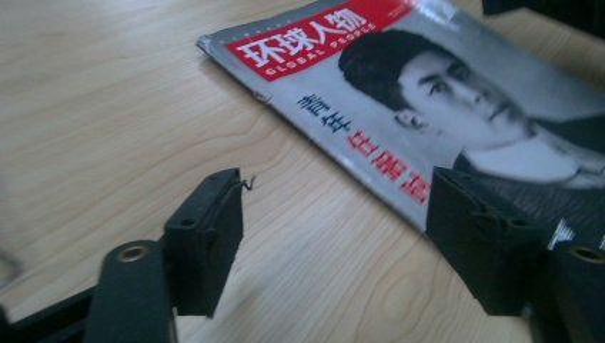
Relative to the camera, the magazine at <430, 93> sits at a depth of 22.5 centimeters.
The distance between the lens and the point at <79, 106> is 18.4 centimeters.
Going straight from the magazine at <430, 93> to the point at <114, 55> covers 22.7 centimeters.
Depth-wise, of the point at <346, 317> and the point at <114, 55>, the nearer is the point at <346, 317>.
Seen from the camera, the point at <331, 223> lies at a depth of 15.4 centimeters.
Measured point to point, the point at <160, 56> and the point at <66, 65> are 5.9 centimeters apart.
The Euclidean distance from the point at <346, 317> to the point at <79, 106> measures 19.0 centimeters.
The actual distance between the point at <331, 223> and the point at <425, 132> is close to 9.5 centimeters.
